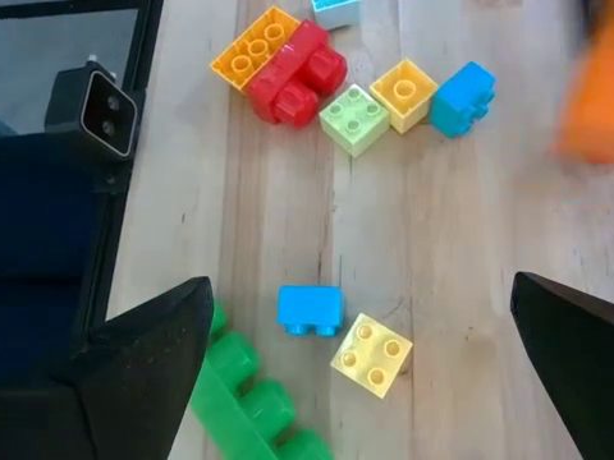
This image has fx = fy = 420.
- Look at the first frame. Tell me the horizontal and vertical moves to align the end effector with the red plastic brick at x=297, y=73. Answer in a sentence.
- In its own frame, the gripper should go toward the red plastic brick at x=297, y=73 by 3.4 centimetres to the left and 5.5 centimetres up.
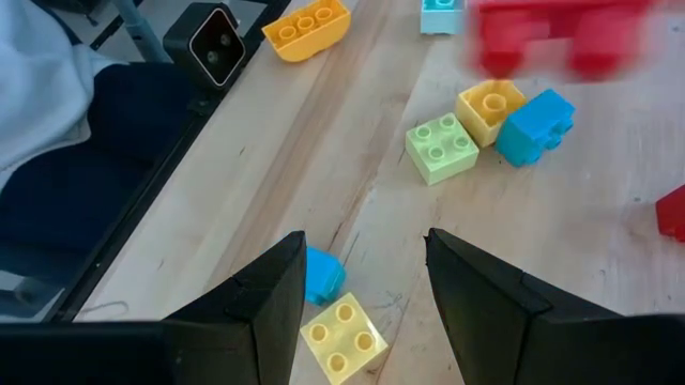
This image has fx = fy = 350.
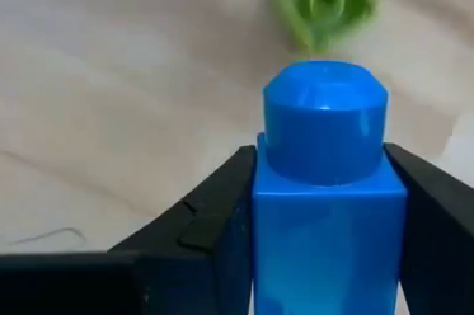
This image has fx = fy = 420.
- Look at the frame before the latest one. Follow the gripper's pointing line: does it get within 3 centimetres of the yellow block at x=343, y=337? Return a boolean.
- false
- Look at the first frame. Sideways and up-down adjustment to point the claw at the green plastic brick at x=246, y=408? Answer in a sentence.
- Lining the jaws up with the green plastic brick at x=246, y=408 requires a translation of 5.4 centimetres to the left and 10.0 centimetres down.
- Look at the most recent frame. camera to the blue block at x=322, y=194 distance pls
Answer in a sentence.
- The depth of the blue block at x=322, y=194 is 8.0 centimetres.
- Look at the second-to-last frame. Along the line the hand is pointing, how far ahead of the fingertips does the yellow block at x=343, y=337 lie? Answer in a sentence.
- For the fingertips to be even with the yellow block at x=343, y=337, the arm must advance 3.6 centimetres.
